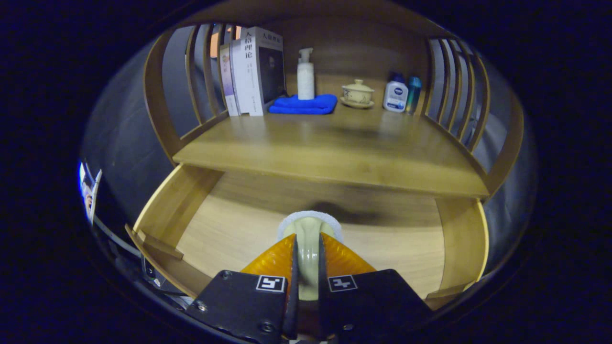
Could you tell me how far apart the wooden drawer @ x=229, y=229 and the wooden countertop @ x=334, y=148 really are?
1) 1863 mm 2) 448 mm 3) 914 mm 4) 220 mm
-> 4
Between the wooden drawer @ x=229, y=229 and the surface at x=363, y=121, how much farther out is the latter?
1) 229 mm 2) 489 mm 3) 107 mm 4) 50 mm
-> 4
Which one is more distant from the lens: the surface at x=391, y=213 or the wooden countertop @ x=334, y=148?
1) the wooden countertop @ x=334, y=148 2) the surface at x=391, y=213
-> 2
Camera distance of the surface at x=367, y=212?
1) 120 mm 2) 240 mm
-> 2
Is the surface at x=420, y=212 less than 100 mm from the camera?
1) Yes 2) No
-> 2
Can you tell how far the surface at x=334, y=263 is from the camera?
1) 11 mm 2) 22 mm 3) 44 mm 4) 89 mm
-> 4
